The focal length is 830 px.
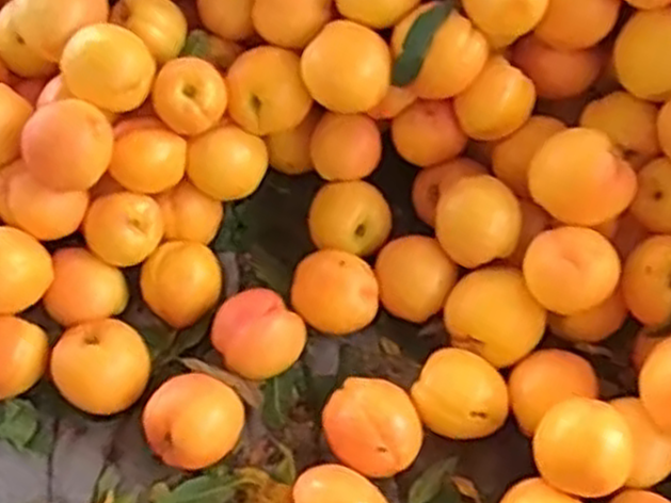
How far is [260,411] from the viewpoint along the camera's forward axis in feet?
1.996

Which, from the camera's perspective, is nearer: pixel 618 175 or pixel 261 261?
pixel 618 175

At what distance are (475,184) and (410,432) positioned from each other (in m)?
0.181

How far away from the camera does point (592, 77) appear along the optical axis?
629 mm

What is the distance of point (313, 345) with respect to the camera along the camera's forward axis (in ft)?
2.072

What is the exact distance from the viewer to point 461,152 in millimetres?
655

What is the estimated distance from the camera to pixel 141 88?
57.8cm

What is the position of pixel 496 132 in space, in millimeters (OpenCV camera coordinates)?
(118, -88, 615)

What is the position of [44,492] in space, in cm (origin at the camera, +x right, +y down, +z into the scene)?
(-20.9, 17.4, 59.0)

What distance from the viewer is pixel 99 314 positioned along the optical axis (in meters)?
0.619

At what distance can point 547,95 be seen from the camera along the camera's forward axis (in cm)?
63.2

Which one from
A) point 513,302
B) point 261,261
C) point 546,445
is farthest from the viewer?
point 261,261

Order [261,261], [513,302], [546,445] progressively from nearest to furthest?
1. [546,445]
2. [513,302]
3. [261,261]

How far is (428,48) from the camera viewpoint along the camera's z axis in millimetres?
560

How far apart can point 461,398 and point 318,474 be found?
111 millimetres

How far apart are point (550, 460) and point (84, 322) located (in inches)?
13.45

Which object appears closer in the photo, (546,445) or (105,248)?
(546,445)

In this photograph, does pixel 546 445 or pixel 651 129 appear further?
pixel 651 129

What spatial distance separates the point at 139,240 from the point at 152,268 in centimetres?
2.3

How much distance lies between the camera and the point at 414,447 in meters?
0.573

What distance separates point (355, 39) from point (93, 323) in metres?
0.279

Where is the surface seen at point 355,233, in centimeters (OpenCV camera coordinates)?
(1.6, -1.4, 64.4)

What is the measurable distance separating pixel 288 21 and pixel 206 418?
28.9cm
